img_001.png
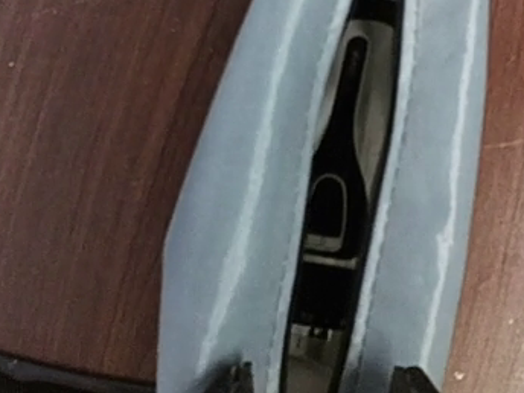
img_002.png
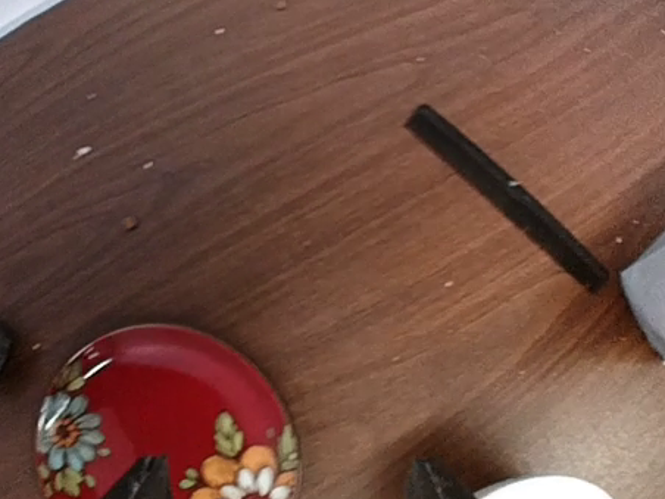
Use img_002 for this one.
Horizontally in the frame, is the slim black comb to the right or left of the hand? right
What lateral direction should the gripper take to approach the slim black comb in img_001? left
